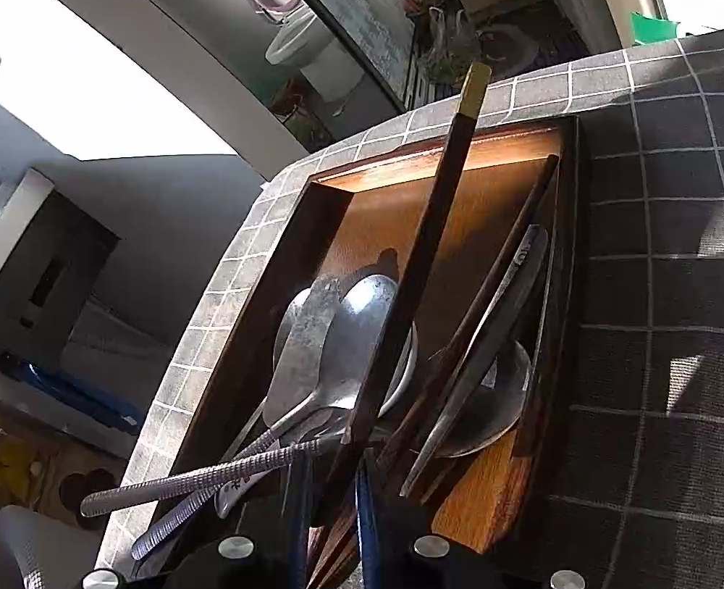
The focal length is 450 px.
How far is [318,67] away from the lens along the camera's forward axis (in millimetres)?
1855

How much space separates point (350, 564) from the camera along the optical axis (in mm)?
140

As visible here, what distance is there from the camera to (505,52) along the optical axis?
4.601 ft

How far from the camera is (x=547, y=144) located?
0.193 m

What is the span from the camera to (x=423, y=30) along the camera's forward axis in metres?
1.507

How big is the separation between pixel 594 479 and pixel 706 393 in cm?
4.9

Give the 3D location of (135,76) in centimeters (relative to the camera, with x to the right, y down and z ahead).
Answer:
(-30.5, -31.3, 50.7)

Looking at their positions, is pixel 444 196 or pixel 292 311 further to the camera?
pixel 292 311

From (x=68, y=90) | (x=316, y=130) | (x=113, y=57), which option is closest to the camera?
(x=113, y=57)

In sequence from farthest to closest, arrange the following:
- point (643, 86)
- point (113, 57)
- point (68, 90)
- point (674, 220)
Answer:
point (68, 90) > point (113, 57) > point (643, 86) > point (674, 220)

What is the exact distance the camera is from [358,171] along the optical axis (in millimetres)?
266

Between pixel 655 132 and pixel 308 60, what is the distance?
6.450 ft

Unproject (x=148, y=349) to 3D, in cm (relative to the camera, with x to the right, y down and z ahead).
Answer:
(-57.5, 13.9, 109.9)

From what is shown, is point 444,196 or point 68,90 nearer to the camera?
point 444,196

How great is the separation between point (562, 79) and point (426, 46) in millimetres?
1484

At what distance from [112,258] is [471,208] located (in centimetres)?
93.8

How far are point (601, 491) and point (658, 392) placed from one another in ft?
0.128

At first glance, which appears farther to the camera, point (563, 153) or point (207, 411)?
point (207, 411)

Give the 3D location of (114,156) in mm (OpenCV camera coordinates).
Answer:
(-409, -246, 644)

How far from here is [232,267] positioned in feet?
1.148

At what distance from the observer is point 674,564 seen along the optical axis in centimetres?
9.0

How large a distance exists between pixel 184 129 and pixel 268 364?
498 millimetres

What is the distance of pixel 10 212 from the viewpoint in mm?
630
